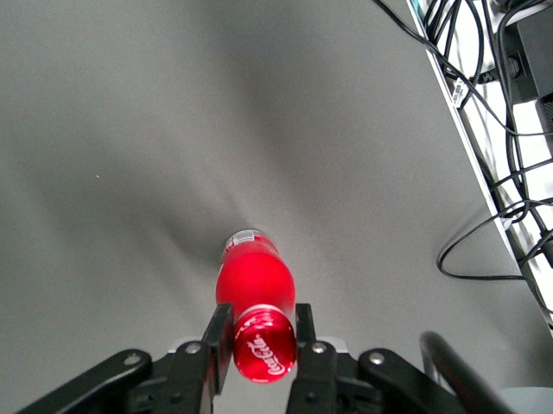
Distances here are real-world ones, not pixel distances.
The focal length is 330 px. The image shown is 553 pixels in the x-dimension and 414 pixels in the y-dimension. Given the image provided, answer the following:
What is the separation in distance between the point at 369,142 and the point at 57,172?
0.281 metres

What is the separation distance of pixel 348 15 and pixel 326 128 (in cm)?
11.0

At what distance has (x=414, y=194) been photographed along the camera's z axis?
1.120 feet

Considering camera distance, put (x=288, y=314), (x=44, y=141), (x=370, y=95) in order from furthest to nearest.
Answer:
1. (x=370, y=95)
2. (x=44, y=141)
3. (x=288, y=314)

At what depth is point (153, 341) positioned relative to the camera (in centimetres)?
30.1

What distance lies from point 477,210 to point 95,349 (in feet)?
1.314

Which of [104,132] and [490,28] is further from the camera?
[490,28]

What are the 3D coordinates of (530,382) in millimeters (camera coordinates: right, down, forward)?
(290, 204, 384)

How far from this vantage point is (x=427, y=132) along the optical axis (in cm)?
34.0

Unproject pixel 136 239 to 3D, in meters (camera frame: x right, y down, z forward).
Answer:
(-0.127, 0.028, 0.292)

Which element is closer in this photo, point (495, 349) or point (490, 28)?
point (490, 28)

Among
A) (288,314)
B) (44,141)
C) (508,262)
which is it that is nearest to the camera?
(288,314)

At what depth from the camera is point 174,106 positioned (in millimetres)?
290

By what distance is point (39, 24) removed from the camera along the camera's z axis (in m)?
0.265

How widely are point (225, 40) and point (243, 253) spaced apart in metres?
0.198

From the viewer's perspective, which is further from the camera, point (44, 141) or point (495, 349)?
point (495, 349)

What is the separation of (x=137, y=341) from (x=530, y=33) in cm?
48.8

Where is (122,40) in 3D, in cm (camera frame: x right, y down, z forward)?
(-13.3, -14.1, 27.8)

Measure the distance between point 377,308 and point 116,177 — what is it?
11.03 inches

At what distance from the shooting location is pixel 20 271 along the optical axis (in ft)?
0.903

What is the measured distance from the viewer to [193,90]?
29.3cm

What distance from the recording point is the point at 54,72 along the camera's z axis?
0.270 m

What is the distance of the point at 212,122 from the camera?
298mm
